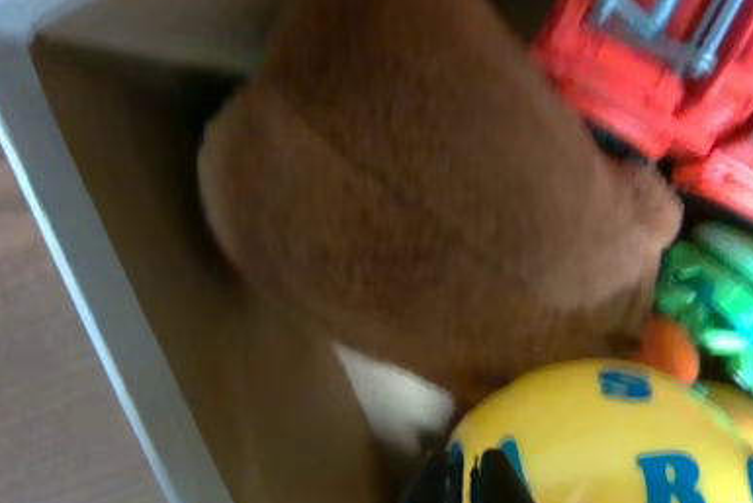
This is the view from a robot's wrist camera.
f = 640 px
1. What depth does the camera see the yellow ball seen at x=644, y=476 at? Give it in cm. Spell it out.
ten centimetres
2. What depth does the camera see the brown plush at? Give it in cm. Spell it out.
eleven centimetres
3. What depth does the camera see the green toy at? Give it in cm. Spell it out.
fourteen centimetres
4. Please, the length of the brown plush? Give it in cm. Spell it out.
nine centimetres
